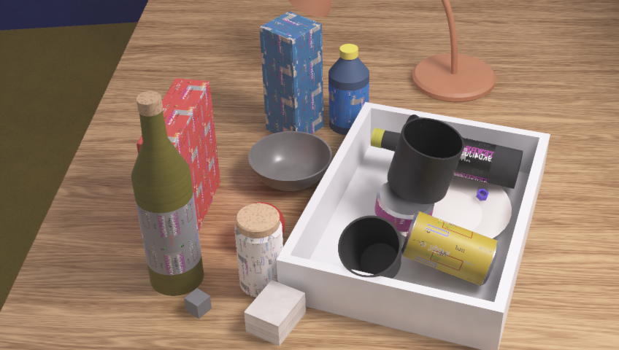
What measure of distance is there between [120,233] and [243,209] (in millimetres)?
255

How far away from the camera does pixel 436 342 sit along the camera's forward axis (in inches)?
46.02

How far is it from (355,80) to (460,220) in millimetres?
300

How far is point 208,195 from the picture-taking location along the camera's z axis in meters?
1.384

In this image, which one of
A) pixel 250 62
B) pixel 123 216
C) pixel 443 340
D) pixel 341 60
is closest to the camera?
pixel 443 340

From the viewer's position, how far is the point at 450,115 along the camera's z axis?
1.582m

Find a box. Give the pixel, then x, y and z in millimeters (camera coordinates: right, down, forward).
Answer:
[292, 74], at (-27, -161, 1440)

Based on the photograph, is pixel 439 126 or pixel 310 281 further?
pixel 439 126

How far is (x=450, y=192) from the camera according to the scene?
140.2 cm

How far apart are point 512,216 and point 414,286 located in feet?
0.943

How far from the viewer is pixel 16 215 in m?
2.830

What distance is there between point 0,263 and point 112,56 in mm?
1206

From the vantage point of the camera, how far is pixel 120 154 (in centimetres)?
151.5

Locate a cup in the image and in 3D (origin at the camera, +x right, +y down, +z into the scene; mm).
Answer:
[371,247], at (86, 101, 1250)

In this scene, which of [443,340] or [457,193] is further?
[457,193]

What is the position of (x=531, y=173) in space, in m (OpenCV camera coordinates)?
(0.325, -0.002, 1.323)

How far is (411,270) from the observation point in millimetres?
1272

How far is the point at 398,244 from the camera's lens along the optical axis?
119.2 cm

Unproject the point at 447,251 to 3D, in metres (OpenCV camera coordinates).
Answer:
(0.185, 0.103, 1.207)
